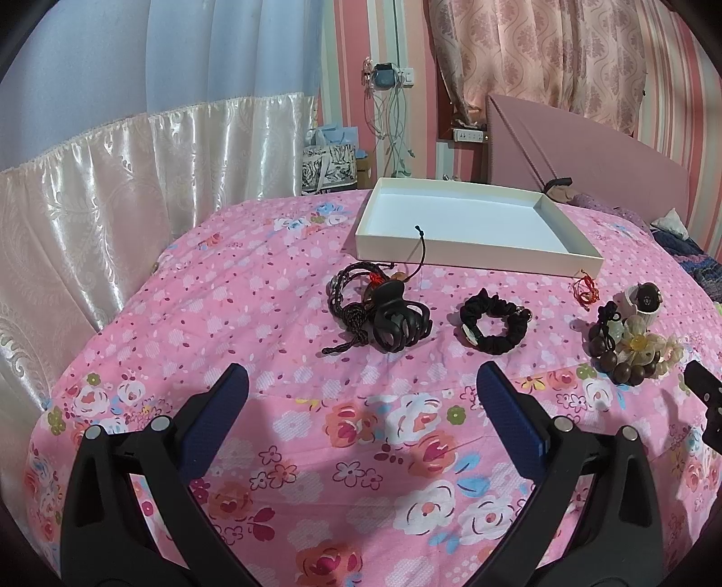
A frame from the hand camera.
- nearest pick (the spot at pixel column 353, row 324, the spot at pixel column 492, row 381): spot at pixel column 492, row 381
- the spot at pixel column 320, row 85 z-depth (centimeters): 103.2
- the spot at pixel column 400, row 254 depth (centimeters): 32.0
- depth reading for the spot at pixel column 332, row 276 (centimeters): 30.3
- the spot at pixel column 531, row 227 observed depth (centimeters): 39.5
- the spot at pixel column 334, row 306 depth value (centimeters): 26.5
- the spot at pixel column 531, row 227 / the spot at pixel column 320, row 85 distance (centimeters): 115.5
